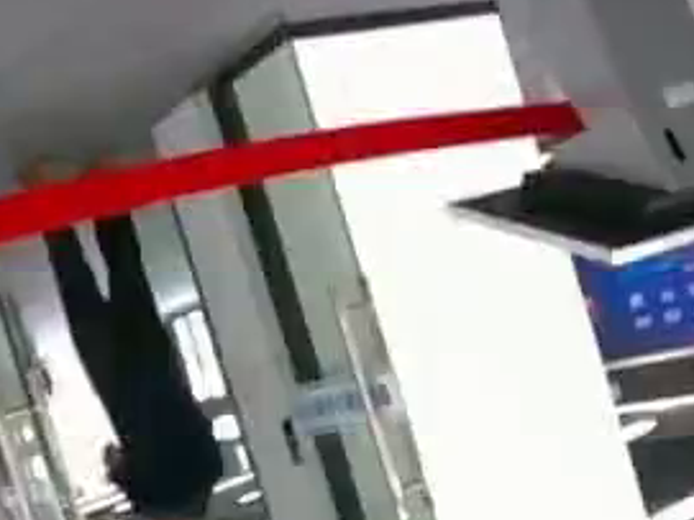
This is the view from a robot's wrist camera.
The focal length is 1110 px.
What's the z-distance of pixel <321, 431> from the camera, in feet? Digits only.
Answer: 12.7
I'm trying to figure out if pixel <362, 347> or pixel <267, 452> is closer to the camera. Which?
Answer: pixel <362, 347>
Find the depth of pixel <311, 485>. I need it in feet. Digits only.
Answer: 13.2
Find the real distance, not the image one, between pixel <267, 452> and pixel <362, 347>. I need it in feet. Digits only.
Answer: 2.9
